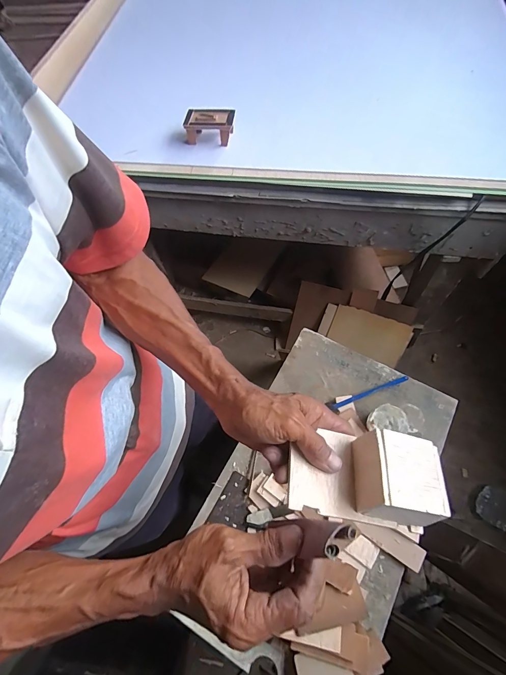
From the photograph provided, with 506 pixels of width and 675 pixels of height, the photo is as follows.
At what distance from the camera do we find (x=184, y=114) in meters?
1.599

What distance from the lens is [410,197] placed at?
70.4 centimetres

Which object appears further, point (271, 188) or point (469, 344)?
point (469, 344)

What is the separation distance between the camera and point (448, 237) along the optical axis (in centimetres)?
77.7

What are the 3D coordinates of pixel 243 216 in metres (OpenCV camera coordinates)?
(-0.024, -0.307, 0.824)

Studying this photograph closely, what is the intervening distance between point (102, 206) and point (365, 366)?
58.7 centimetres

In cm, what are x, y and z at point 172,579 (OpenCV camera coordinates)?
(-6.0, 17.9, 24.2)

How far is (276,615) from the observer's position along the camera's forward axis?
219 millimetres

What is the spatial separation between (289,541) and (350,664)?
39.8cm

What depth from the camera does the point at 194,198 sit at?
784mm

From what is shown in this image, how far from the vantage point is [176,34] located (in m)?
1.463

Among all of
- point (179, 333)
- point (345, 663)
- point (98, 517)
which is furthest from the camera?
point (345, 663)

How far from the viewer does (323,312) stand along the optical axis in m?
1.183

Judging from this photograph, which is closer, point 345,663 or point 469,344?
point 345,663

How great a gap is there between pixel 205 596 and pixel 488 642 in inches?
38.54

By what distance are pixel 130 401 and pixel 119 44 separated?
1800 millimetres

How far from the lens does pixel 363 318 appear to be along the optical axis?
112.1 centimetres

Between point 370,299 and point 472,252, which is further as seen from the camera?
point 370,299

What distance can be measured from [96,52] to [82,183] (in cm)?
171.8

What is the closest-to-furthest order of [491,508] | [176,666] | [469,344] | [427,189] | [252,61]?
[427,189] < [176,666] < [491,508] < [469,344] < [252,61]

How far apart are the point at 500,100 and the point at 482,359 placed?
2.780 ft

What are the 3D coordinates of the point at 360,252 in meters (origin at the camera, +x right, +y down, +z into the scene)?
(0.470, -0.371, 1.430)

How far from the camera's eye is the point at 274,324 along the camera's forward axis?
4.438ft
